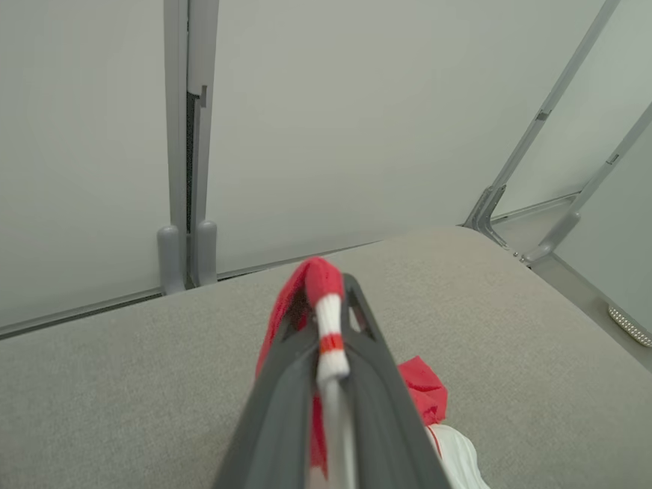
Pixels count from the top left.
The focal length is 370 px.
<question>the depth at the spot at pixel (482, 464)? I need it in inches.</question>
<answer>13.4 inches</answer>
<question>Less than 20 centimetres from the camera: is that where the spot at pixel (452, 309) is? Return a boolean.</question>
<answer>false</answer>
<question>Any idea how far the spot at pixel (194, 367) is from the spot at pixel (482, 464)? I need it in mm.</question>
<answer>290 millimetres</answer>
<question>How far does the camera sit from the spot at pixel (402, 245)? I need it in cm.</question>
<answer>59.1 centimetres</answer>
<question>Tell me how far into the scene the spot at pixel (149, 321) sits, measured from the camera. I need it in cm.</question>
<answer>36.7 centimetres</answer>
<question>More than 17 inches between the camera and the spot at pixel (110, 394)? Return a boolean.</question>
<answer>false</answer>
